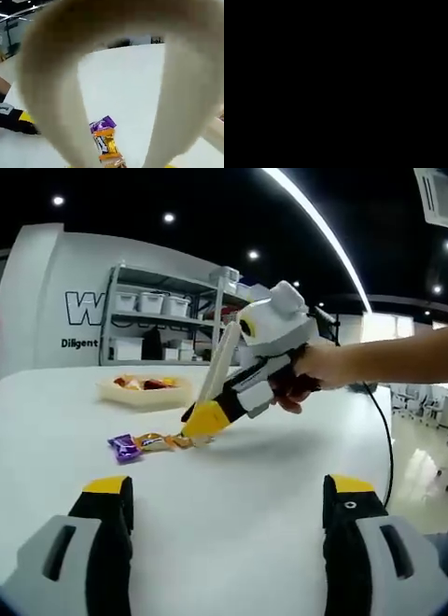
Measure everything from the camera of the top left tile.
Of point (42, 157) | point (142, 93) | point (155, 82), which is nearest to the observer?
point (42, 157)

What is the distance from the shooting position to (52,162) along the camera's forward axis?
5.33 inches

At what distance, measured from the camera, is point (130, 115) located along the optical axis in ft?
0.681

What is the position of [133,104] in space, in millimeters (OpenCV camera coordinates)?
(38, 36, 233)

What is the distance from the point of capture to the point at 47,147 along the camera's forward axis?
156 millimetres

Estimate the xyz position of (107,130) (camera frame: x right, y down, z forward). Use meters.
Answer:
(-0.006, 0.058, 0.163)

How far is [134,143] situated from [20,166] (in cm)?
15.9

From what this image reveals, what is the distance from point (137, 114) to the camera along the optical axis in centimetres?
20.9

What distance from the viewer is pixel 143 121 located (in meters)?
0.193

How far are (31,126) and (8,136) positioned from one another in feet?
0.218

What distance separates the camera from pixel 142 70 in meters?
0.368

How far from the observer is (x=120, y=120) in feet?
0.652

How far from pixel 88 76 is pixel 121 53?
0.230 metres

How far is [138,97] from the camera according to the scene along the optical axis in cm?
25.1

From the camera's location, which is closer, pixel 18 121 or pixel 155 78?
pixel 18 121

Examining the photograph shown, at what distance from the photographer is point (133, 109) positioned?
22.0 centimetres

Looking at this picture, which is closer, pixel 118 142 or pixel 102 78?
pixel 118 142

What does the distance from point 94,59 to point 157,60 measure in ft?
0.735

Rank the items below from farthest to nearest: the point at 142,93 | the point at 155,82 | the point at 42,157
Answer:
the point at 155,82 > the point at 142,93 > the point at 42,157

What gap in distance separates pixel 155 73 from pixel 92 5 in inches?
13.38

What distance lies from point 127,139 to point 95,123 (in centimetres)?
5.0

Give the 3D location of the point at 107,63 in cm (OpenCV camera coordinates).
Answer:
(-1.6, -6.7, 43.7)
